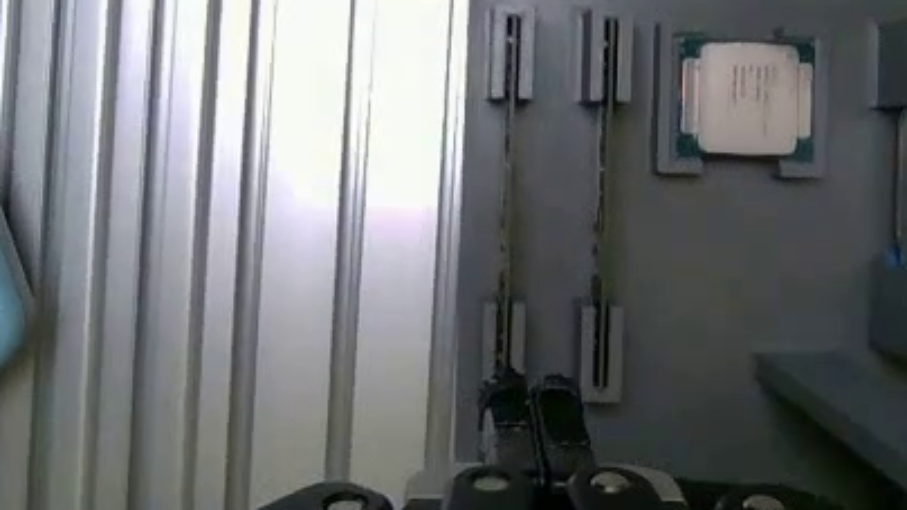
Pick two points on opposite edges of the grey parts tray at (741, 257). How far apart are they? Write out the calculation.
Actual size ≈ 16.7 cm
Edges: (460, 219), (888, 245)
Size in pixels = √((888 - 460)² + (245 - 219)²) = 429 px
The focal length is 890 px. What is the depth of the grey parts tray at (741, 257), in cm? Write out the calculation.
Depth = focal length × actual size / size in pixels = 890 × 16.7 / 429 = 34.6 cm
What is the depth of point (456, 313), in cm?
34.1
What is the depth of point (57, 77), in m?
0.354
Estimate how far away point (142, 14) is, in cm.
35.0
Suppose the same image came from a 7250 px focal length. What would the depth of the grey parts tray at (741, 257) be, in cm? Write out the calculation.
Depth = focal length × actual size / size in pixels = 7250 × 16.7 / 429 = 282.2 cm
